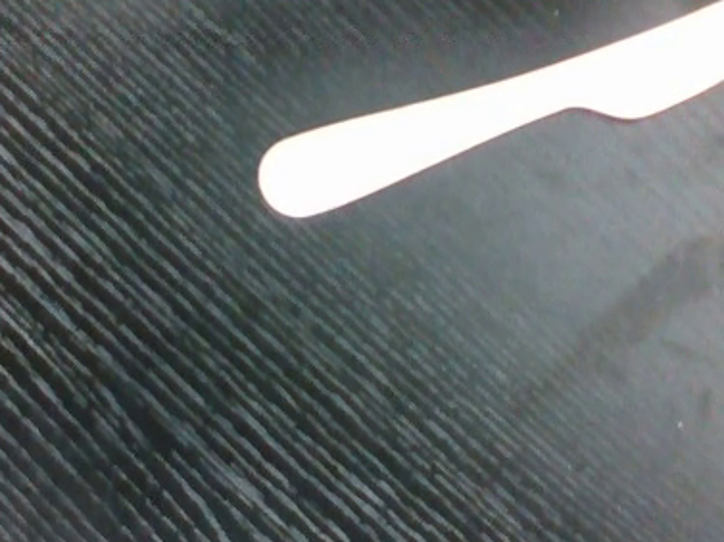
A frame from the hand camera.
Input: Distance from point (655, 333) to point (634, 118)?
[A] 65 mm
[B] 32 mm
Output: [A] 65 mm
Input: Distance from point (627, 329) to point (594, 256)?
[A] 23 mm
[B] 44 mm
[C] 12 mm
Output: [A] 23 mm
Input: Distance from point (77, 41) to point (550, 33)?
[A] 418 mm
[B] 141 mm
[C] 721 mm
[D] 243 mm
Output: [B] 141 mm
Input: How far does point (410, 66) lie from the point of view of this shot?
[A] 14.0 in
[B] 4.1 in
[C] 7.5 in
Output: [A] 14.0 in
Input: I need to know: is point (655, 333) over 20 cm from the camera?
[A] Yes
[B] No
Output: [A] Yes
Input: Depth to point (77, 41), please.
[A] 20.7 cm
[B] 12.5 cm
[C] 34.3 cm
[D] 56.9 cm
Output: [C] 34.3 cm
